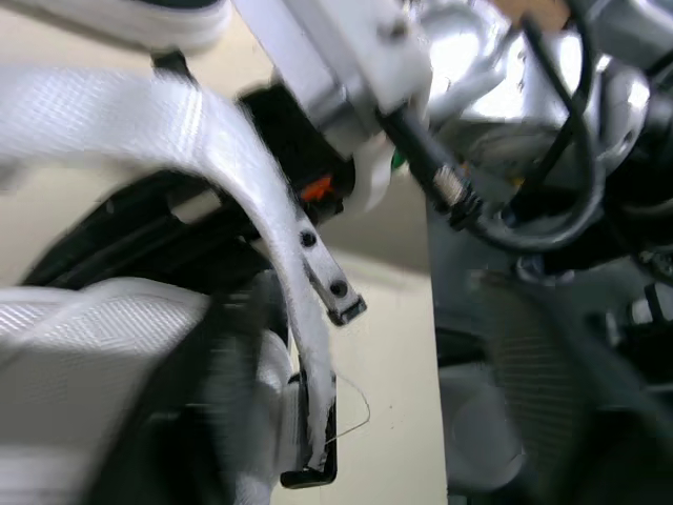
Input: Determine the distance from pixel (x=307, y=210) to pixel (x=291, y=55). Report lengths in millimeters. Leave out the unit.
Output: 63
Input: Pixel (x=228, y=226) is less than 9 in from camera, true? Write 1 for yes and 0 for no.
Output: 1
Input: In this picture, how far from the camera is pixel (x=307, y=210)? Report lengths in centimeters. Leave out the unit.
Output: 14.2
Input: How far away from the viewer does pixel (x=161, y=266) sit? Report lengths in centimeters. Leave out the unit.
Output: 12.9
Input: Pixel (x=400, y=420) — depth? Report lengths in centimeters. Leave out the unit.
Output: 19.1
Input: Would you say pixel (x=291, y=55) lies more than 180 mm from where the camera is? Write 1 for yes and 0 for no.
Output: 0
